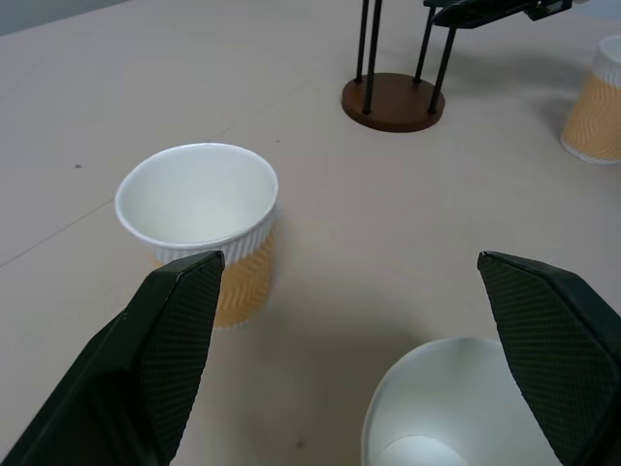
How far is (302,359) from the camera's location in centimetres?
21.4

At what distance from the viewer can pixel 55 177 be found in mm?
321

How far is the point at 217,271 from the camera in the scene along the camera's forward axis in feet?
0.329

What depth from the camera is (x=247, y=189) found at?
0.643 feet

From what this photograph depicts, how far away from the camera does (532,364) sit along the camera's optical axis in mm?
80

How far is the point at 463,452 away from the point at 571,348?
0.402 ft

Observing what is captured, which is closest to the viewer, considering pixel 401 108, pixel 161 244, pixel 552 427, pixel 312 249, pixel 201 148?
pixel 552 427

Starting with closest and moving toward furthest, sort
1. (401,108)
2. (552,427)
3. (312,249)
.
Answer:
(552,427) < (312,249) < (401,108)

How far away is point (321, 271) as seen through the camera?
25.5 centimetres

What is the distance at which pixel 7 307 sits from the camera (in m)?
0.237

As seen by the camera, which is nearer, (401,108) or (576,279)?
(576,279)

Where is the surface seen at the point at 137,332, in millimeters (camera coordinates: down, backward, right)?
(16, -62, -28)

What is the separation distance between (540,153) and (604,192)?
0.059 m

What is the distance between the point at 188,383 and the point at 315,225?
209mm

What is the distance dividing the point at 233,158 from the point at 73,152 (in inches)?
9.21

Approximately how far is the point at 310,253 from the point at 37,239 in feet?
0.651

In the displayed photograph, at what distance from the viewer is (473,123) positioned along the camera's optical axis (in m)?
0.367

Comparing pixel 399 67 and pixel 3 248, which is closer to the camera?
pixel 3 248

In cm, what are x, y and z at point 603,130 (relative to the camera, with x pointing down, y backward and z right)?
(-8.4, -30.5, 23.6)

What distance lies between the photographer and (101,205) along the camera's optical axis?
29.8cm

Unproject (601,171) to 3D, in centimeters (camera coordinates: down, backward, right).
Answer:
(-5.4, -32.3, 24.8)

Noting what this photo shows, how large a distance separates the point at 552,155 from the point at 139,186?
0.337 m

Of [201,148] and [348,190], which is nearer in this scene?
[201,148]
